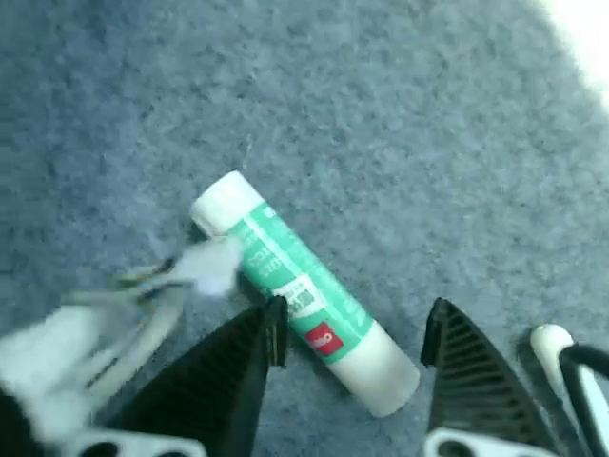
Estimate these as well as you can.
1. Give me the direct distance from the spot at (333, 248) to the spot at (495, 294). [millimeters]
approximately 51 mm
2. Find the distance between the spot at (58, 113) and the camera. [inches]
approximately 5.0 in
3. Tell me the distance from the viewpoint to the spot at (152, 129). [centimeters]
approximately 12.7 cm
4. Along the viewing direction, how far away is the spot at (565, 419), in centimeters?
approximately 13.6 cm
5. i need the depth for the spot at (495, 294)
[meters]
approximately 0.132 m
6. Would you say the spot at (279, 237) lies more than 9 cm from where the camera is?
yes
